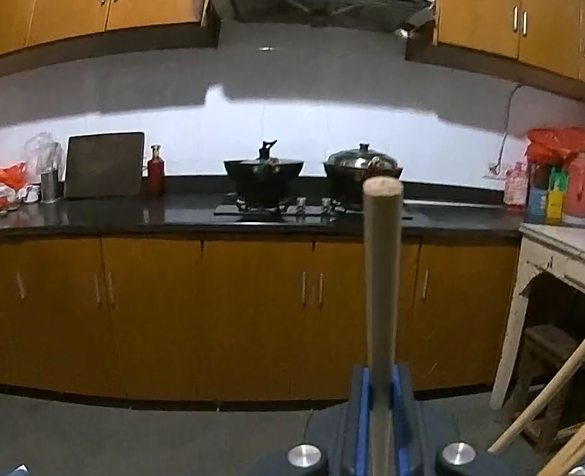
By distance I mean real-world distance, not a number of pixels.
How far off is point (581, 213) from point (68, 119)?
8.374 feet

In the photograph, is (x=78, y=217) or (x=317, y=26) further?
(x=317, y=26)

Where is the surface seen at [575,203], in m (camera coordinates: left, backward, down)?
(-1.310, -1.567, -0.196)

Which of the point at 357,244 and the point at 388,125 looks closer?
the point at 357,244

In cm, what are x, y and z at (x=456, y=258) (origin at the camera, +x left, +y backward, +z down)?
(-59.7, -139.6, 7.1)

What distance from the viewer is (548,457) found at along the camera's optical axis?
3.578 ft

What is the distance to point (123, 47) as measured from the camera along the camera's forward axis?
5.248 ft

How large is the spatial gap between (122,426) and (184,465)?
13.85 inches

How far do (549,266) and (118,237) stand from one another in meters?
1.471

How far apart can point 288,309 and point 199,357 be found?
394 mm

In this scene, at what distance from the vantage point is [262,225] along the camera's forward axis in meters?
1.340

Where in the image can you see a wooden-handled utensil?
[382, 270]

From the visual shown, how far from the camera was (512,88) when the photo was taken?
5.917 feet

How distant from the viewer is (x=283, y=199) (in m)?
1.606

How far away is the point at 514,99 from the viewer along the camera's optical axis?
1.814 metres

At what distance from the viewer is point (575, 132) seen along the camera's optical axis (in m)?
1.713

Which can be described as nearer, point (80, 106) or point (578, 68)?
point (578, 68)

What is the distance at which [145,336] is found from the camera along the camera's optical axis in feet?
4.651
